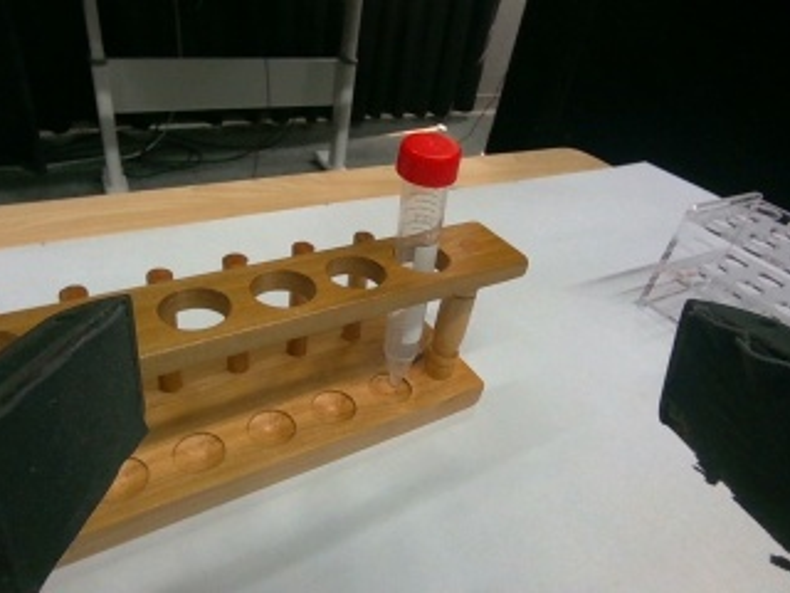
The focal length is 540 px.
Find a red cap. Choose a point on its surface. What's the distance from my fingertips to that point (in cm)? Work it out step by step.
Where the fingertips would meet: pixel (396, 332), depth ≈ 11.4 cm
Red cap: pixel (428, 154), depth ≈ 17.5 cm
Ahead = object depth − fingertip depth = 17.5 − 11.4 = 6.1 cm
Right of the fingertips ≈ 1.6 cm
Down from the fingertips ≈ -5.4 cm
Total distance = √(ahead² + right² + down²) = √(6.1² + 1.6² + (-5.4)²) = 8.3 cm
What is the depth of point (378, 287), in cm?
19.3
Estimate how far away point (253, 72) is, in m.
1.689
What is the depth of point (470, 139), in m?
2.391
